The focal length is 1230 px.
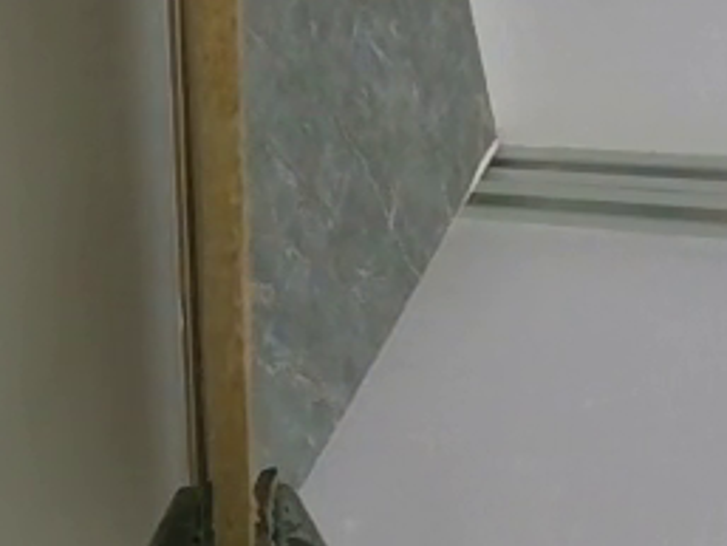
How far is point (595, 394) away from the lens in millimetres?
553

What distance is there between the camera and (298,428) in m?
0.490

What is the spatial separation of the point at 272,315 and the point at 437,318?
6.30 inches

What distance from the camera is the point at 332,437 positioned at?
51.4cm

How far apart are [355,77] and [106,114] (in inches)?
6.21

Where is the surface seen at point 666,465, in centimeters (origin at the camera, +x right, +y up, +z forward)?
(12.4, -8.0, 51.3)

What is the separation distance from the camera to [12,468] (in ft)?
1.126

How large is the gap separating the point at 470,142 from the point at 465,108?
0.018 metres

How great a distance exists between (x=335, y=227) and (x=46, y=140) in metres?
0.173

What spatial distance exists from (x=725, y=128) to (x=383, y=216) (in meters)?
0.193

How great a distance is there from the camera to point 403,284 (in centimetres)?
56.2

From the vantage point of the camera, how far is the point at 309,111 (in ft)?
1.550

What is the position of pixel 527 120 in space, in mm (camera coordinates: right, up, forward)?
(84, 78, 658)

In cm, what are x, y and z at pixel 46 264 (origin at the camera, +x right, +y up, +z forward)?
(-9.2, 0.2, 35.0)

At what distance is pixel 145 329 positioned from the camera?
1.288 feet

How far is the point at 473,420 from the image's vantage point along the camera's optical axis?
553 millimetres

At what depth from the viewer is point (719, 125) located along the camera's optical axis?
62.1 cm
